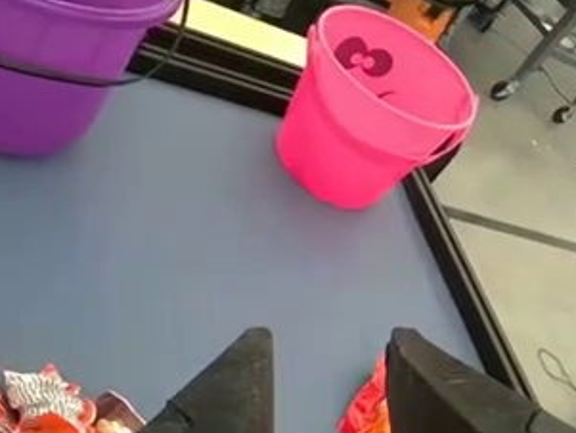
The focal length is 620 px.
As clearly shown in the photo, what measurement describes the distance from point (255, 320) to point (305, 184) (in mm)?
164

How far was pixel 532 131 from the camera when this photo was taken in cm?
356.3

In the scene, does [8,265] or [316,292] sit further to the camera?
[316,292]

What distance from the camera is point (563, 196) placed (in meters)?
3.10

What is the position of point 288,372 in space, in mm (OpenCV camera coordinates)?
(0, 97, 382)

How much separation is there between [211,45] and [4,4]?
0.999 ft

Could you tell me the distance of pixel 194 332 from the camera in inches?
14.53

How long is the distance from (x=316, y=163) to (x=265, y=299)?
0.461 ft

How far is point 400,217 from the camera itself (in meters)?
0.58

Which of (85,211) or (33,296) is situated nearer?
(33,296)

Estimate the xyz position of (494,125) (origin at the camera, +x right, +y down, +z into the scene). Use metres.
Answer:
(1.096, -0.480, 3.335)

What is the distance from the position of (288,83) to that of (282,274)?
240mm

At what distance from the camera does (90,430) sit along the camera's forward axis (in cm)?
27.2

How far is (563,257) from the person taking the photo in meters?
2.63

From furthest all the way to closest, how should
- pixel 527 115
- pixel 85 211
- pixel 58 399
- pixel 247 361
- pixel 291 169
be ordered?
pixel 527 115 > pixel 291 169 > pixel 85 211 > pixel 58 399 > pixel 247 361

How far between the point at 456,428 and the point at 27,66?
12.23 inches

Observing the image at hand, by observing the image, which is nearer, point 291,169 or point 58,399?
point 58,399

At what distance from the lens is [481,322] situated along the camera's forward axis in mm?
499

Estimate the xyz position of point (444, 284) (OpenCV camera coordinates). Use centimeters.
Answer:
(13.5, 5.9, 53.6)

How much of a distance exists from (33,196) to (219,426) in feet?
1.14

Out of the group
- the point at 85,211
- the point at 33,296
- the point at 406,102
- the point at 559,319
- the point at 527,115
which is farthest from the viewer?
the point at 527,115

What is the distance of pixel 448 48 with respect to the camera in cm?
386.9

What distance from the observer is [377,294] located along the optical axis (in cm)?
48.1
